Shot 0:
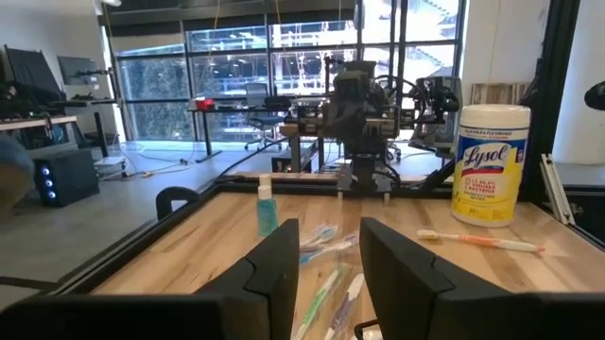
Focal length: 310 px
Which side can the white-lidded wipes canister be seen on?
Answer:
Right
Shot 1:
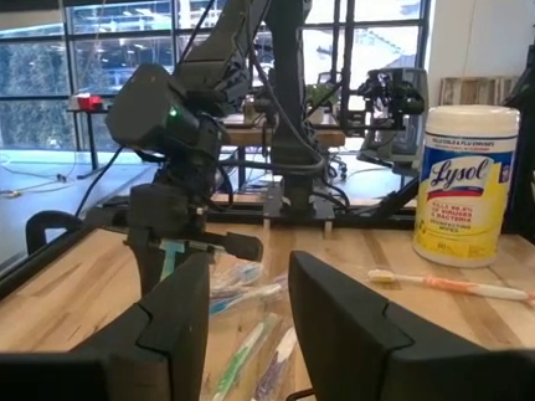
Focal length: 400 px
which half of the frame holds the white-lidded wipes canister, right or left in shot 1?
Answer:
Right
